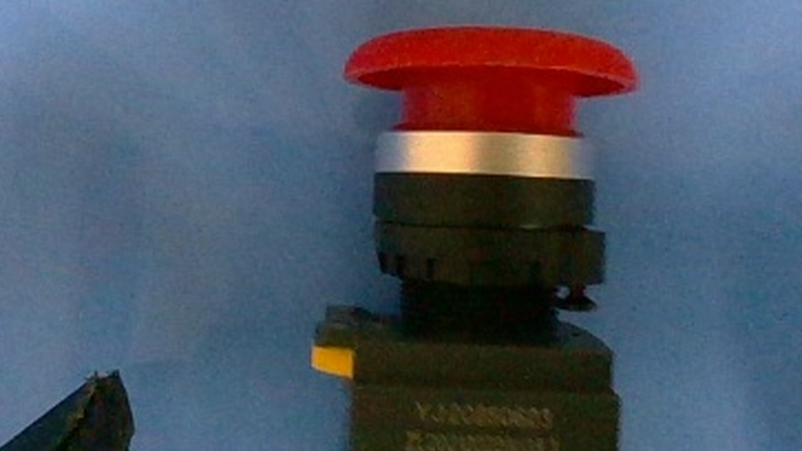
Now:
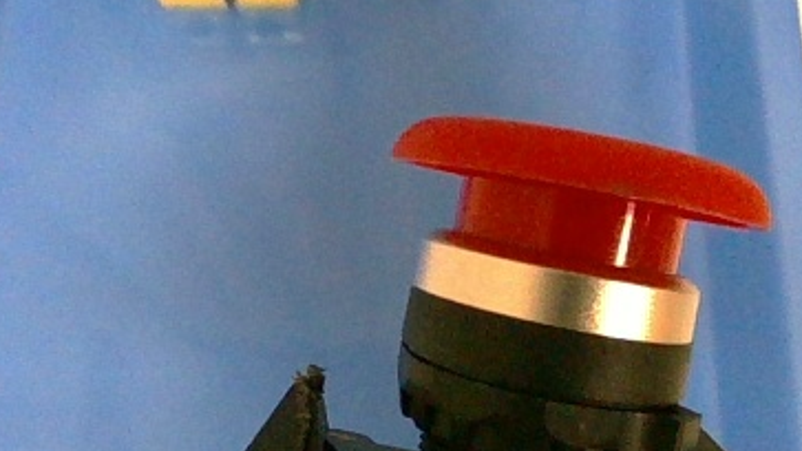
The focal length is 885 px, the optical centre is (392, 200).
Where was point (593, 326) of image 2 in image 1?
moved
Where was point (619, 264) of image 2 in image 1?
moved
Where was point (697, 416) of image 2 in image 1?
on the gripper
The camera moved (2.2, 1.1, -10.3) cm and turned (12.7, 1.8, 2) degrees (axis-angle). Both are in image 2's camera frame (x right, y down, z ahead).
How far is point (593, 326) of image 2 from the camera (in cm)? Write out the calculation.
Same point in image 1: it moved, so can't triangulate
Depth by eye ≈ 7.8 cm
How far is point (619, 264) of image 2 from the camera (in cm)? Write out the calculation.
Same point in image 1: it moved, so can't triangulate
Depth by eye ≈ 8.0 cm
